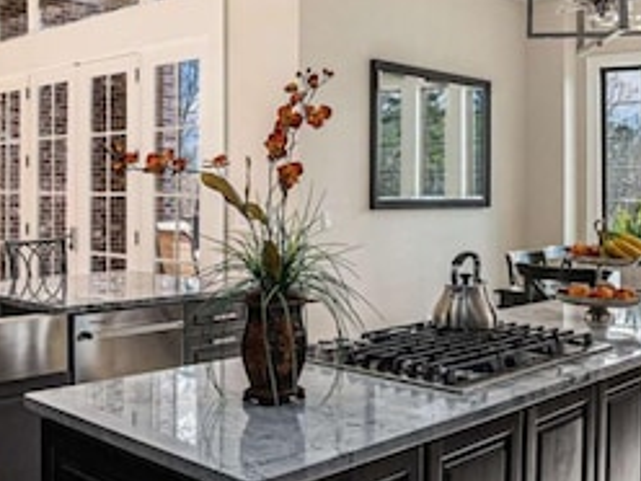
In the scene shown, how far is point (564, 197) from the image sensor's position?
303 inches

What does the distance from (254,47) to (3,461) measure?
10.4 feet

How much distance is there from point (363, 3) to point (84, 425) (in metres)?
4.62

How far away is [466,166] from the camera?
7.12 meters

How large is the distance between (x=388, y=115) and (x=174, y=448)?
4725 mm

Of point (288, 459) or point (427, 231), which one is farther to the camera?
point (427, 231)

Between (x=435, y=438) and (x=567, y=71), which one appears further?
(x=567, y=71)

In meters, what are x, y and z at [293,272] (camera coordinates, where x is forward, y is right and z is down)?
(2.00, -0.07, 0.07)

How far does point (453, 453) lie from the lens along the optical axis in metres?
2.07

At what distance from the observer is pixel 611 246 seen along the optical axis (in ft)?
12.0

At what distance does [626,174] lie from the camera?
25.9 ft

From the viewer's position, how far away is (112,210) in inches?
260

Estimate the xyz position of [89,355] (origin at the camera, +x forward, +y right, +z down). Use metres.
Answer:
(3.69, -0.98, 0.49)

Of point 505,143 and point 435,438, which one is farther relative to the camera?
point 505,143

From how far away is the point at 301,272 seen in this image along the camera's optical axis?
6.64 feet

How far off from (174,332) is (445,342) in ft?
5.58

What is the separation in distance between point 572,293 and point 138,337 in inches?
69.5

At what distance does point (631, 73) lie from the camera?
25.6 feet

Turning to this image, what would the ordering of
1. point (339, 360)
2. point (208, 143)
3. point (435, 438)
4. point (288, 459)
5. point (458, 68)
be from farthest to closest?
point (458, 68)
point (208, 143)
point (339, 360)
point (435, 438)
point (288, 459)

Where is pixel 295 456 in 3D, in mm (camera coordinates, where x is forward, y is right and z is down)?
(1690, -53, 395)

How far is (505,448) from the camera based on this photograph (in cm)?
225

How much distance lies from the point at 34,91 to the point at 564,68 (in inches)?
173

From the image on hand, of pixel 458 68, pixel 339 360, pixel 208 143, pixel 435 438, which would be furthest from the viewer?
pixel 458 68
